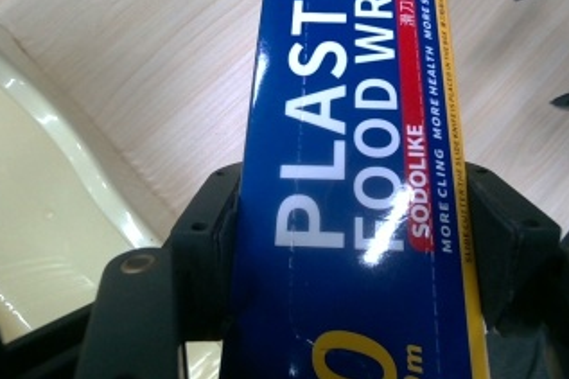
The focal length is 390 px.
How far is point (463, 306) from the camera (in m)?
0.08
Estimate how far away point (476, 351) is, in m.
0.08
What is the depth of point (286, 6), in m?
0.12
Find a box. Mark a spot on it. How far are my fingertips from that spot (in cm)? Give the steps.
Where the fingertips would meet: at (344, 191), depth ≈ 11.4 cm
Box: at (356, 300), depth ≈ 7.9 cm
Forward = object depth - fingertip depth = 7.9 - 11.4 = -3.5 cm
Right of the fingertips ≈ 0.0 cm
Down from the fingertips ≈ 2.0 cm
Distance = √(forward² + right² + down²) = √((-3.5)² + 0.0² + 2.0²) = 4.0 cm
